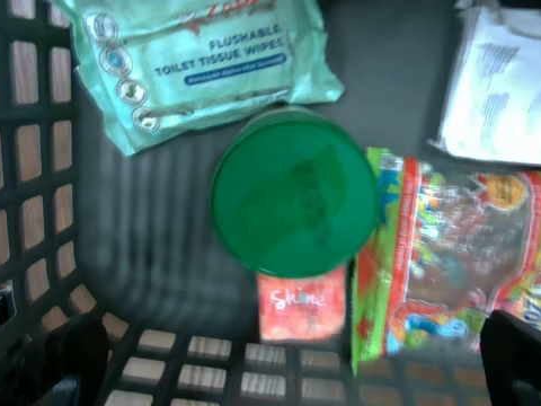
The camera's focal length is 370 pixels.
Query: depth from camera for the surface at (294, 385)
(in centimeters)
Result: 21.6 centimeters
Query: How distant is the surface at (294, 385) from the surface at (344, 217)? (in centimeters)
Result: 12.7 centimeters
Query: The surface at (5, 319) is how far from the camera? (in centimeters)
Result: 17.4 centimeters
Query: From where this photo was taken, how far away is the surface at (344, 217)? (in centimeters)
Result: 14.2 centimeters
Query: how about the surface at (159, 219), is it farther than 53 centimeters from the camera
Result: Nope
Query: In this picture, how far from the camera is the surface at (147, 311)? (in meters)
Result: 0.247 meters
